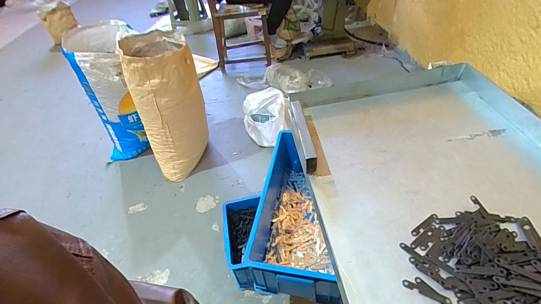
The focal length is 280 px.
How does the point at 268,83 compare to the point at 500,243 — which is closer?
the point at 500,243

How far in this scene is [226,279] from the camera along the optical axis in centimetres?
120.0

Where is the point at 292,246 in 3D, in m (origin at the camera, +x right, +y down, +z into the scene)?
(0.081, 0.346, 1.040)

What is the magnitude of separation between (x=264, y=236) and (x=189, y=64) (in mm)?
844

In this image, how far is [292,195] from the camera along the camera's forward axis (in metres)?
1.208

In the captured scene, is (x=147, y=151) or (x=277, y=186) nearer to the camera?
(x=277, y=186)

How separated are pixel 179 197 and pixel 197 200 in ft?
0.408

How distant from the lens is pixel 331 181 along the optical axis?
476 millimetres

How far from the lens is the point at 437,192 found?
0.439m

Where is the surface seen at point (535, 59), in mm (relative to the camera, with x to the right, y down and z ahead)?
(1312, -458, 1407)

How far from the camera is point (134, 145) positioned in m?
1.766

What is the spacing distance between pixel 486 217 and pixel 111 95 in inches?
63.45

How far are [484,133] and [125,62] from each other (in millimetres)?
1297

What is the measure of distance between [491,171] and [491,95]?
0.231m

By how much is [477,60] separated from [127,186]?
2.336m

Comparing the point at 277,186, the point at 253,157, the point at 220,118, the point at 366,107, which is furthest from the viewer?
the point at 220,118

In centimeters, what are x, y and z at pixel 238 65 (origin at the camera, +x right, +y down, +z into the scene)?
(-30.6, -83.3, 273.7)

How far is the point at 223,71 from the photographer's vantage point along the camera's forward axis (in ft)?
8.735

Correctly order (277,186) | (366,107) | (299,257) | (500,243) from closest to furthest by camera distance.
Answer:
(500,243)
(366,107)
(299,257)
(277,186)

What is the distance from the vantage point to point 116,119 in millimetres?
1614

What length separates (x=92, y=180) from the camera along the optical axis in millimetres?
1862

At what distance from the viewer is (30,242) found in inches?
7.07

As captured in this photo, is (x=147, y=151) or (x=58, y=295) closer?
(x=58, y=295)
